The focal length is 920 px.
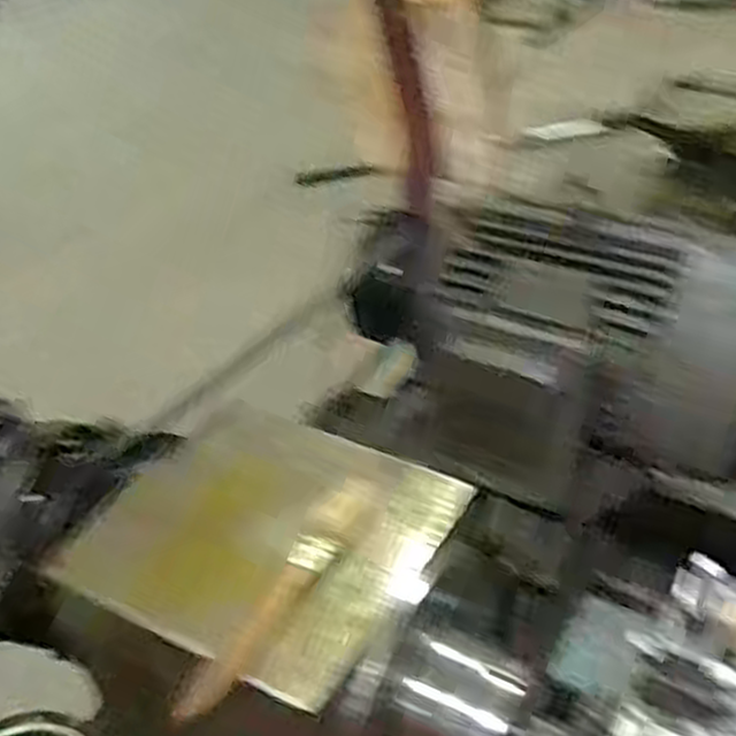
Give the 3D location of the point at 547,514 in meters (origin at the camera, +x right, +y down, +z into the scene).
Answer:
(0.137, 0.111, 0.703)

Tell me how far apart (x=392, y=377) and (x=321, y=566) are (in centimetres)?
39.4

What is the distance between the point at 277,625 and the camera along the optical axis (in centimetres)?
44.9

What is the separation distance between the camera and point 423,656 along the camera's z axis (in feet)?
1.52

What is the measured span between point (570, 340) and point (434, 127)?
1.456 feet

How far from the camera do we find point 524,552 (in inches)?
29.44

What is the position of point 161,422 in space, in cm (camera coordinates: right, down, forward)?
(-13.8, 3.6, 62.5)

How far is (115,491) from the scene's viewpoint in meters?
0.54

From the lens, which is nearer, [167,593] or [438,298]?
[167,593]

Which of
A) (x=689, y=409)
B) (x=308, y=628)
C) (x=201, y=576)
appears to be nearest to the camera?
(x=308, y=628)

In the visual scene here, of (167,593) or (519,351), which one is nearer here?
(167,593)

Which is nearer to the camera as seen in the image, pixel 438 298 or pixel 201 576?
pixel 201 576

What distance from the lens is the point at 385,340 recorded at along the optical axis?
852 millimetres

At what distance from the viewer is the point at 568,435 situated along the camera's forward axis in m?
0.69

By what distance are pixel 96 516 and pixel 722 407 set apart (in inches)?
17.17

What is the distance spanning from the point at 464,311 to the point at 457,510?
9.67 inches

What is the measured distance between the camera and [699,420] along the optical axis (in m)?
0.67

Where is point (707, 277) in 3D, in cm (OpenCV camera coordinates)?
(24.1, -6.4, 64.5)

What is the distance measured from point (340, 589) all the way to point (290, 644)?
35mm

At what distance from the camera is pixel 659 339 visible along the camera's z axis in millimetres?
674

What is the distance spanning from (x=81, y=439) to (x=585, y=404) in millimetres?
361

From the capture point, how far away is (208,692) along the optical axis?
0.42 meters

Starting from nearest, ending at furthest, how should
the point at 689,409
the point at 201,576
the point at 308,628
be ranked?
1. the point at 308,628
2. the point at 201,576
3. the point at 689,409
